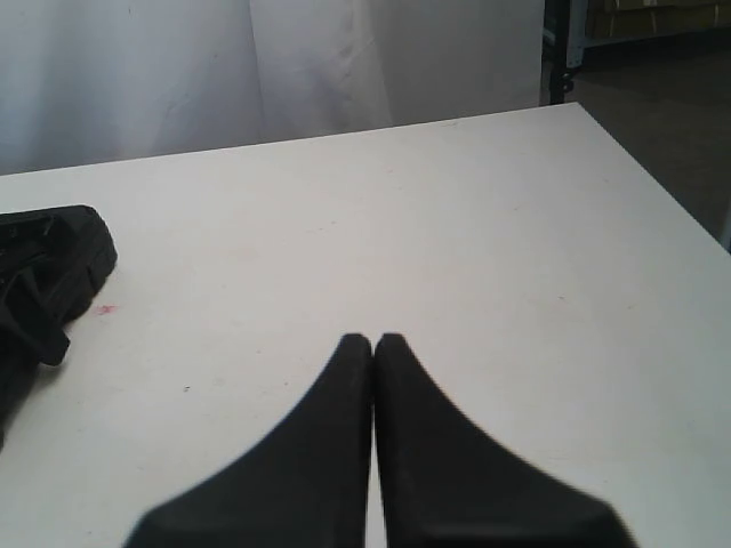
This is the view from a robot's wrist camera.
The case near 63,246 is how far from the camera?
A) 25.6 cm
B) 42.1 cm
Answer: B
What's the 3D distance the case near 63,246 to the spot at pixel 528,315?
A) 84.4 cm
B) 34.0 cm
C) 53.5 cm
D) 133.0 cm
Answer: B
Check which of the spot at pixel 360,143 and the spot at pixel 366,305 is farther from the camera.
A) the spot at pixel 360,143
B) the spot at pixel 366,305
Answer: A
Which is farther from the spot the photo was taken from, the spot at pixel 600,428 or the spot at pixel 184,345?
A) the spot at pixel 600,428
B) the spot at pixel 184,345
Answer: B
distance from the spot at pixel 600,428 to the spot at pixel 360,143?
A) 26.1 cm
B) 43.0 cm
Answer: B
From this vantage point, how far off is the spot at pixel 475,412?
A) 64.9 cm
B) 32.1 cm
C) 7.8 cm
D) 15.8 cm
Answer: B
